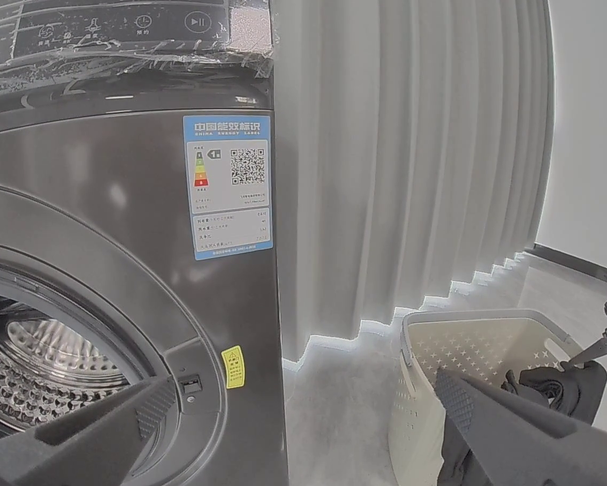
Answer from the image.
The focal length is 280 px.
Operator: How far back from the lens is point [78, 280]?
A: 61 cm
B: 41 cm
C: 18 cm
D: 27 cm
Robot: C
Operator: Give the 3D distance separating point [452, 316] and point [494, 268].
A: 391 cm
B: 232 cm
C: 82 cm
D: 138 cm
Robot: D
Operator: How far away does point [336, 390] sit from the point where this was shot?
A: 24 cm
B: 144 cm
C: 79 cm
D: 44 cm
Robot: C
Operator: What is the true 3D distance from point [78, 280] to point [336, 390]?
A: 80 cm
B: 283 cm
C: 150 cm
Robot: A
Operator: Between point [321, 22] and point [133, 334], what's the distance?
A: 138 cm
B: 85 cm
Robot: B
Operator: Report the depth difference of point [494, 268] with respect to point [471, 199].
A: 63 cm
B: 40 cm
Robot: B
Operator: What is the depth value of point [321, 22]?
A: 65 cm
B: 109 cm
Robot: A
